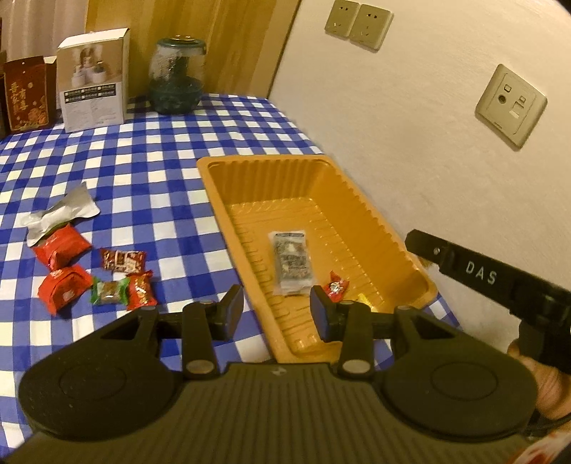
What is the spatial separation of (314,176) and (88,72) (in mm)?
448

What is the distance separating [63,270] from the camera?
0.209 meters

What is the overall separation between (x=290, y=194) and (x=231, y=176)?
0.107m

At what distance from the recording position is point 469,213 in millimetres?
305

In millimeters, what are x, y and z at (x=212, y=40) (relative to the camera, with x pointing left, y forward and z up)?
(155, 508, 442)

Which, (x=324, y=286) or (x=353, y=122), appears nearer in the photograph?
(x=324, y=286)

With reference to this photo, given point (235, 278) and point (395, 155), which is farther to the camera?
point (395, 155)

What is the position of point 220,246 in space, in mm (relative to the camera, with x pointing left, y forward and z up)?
(69, 316, -25)

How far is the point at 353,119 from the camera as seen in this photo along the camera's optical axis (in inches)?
18.34

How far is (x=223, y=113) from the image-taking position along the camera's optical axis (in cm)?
56.5

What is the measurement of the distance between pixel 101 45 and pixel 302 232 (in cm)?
46.2

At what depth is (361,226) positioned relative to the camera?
0.355 m

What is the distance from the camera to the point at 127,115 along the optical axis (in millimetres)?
463

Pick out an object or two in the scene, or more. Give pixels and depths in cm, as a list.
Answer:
- red-wrapped candy (335, 287): 29.9 cm
- silver wrapper (61, 211): 25.1 cm
- orange plastic tray (271, 161): 36.0 cm

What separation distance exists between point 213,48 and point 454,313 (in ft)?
2.421

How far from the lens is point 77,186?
0.991 feet

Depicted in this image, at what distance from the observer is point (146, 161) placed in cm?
38.4
